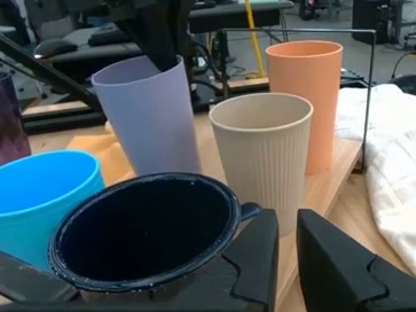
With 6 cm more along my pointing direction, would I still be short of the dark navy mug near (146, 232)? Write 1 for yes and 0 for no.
1
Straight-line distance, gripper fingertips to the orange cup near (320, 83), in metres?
0.261 m
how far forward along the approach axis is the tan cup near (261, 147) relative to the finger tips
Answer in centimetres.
15.6 cm
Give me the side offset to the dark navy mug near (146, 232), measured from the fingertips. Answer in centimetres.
left by 8.8 cm
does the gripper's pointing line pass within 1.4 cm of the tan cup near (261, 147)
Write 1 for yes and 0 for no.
0
